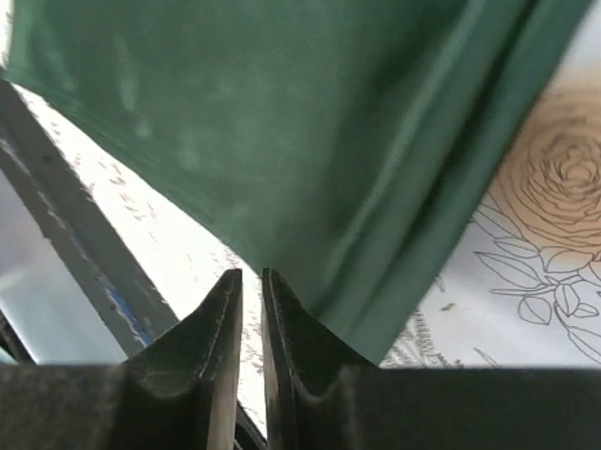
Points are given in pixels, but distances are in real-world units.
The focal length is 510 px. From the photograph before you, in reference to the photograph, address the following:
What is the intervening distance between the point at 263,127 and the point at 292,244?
0.149 ft

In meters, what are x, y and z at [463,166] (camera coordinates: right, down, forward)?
(0.042, -0.015, 0.136)

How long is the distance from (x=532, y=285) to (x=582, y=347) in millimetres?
20

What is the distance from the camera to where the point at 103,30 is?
21.3 centimetres

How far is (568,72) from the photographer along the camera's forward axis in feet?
0.365

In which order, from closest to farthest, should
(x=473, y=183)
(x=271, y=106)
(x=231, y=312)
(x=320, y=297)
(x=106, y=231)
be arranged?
1. (x=231, y=312)
2. (x=473, y=183)
3. (x=271, y=106)
4. (x=320, y=297)
5. (x=106, y=231)

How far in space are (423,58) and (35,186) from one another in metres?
0.334

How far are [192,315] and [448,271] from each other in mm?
84

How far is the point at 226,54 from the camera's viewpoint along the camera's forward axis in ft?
0.565

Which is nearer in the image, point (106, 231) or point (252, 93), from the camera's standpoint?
point (252, 93)

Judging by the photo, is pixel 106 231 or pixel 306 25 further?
pixel 106 231

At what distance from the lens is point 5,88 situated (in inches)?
12.67

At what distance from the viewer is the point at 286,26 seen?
151mm

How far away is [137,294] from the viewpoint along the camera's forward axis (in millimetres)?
329

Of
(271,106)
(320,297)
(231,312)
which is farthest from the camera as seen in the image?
(320,297)

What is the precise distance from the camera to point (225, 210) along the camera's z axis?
0.215 m

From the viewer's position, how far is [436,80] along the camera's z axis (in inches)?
5.12

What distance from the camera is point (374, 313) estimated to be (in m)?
0.183

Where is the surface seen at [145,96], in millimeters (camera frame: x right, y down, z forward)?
(-68, -56, 215)

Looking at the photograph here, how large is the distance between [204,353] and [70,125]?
241mm

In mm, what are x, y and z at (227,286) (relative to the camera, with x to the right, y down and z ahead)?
(-18, 15, 126)
